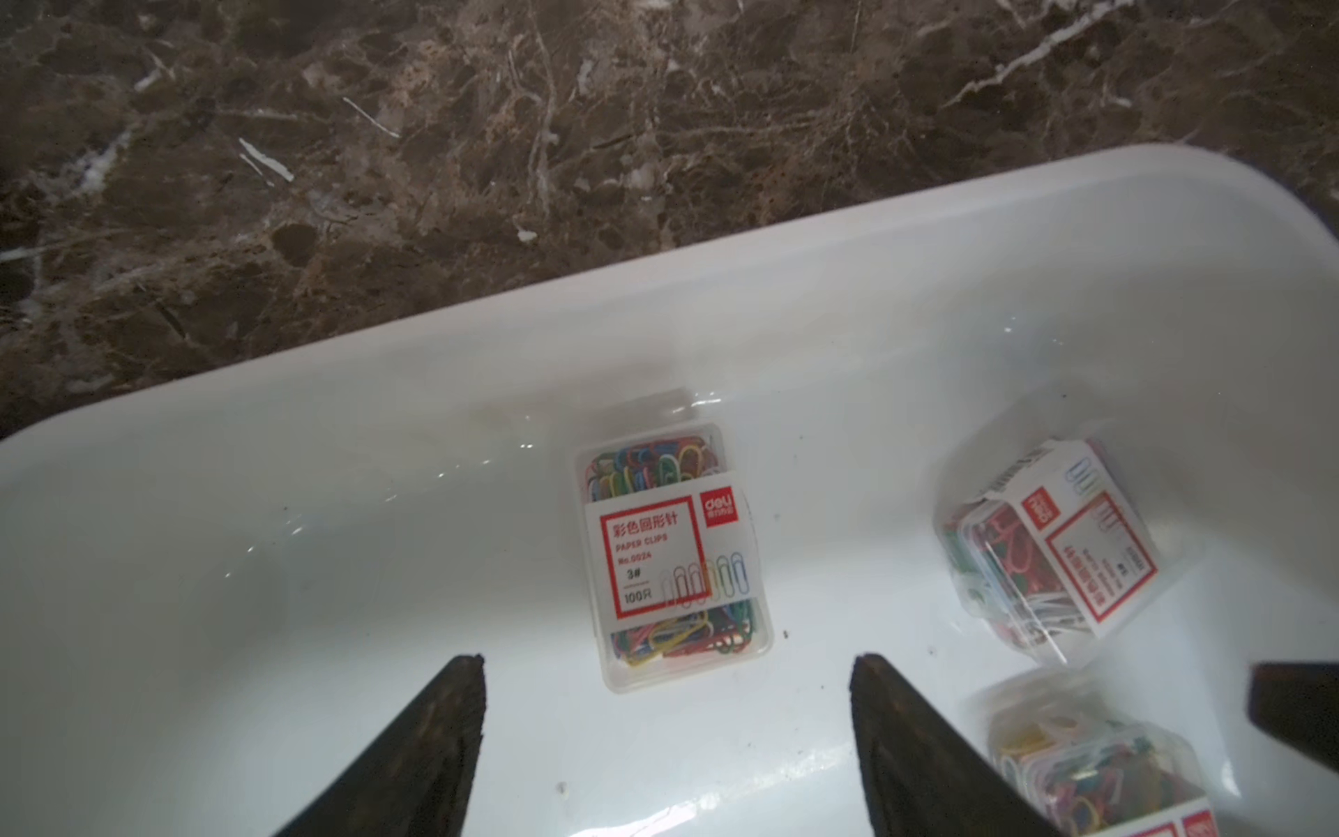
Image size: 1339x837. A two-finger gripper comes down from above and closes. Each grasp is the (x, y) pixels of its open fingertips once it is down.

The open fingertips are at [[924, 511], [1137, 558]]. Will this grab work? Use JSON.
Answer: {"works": true}

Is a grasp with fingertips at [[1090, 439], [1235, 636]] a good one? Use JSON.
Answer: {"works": false, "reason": "misses"}

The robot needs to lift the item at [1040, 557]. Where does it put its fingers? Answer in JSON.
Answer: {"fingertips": [[911, 511], [1073, 676]]}

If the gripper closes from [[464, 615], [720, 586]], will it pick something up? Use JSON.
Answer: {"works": false, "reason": "finger_hits_object"}

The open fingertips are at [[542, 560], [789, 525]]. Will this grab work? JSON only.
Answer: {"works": true}

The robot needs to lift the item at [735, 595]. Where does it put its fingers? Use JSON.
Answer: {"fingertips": [[561, 557], [773, 527]]}

